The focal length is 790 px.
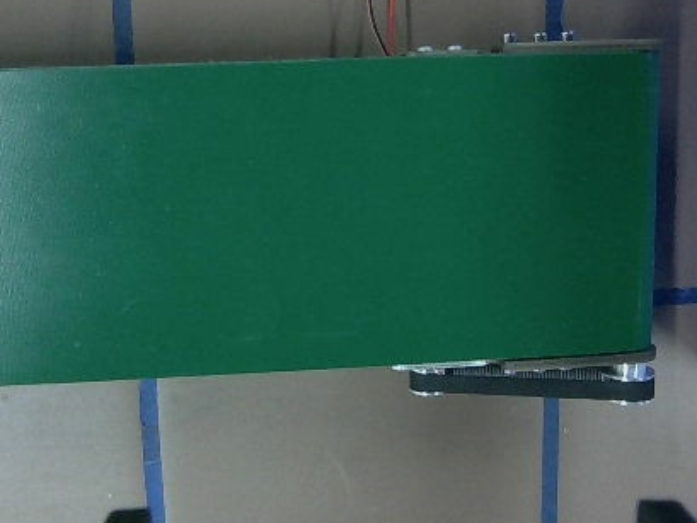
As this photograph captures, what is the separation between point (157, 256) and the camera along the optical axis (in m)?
0.373

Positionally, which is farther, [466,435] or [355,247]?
[466,435]

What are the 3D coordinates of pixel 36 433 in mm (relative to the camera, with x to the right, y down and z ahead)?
(-180, 99, 456)

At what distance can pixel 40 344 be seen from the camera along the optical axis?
0.374m

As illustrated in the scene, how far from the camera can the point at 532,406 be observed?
48.1cm

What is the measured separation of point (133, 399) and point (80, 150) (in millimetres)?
162

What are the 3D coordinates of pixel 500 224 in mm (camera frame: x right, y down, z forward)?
(73, -18, 385)

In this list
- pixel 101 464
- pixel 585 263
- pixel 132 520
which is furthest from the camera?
pixel 101 464

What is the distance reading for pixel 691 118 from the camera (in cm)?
45.8

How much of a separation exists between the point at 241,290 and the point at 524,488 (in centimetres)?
23.0

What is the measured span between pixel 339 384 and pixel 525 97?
0.197 m

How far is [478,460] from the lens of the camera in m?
0.484

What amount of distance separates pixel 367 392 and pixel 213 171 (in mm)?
173

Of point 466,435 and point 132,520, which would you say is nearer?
point 132,520

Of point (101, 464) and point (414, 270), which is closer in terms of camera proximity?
point (414, 270)

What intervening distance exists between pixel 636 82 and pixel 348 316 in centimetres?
17.7

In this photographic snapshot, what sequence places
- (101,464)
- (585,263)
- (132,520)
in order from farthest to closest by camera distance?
(101,464) > (585,263) > (132,520)

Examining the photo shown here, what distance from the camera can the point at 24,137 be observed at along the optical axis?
35.9cm

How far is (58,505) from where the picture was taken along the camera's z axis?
465 millimetres

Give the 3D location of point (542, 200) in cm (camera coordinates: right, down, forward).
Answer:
(9.4, -3.0, 38.5)

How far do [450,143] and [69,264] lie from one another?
0.189 m

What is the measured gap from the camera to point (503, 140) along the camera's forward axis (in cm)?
37.8

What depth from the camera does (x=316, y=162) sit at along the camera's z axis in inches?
14.66
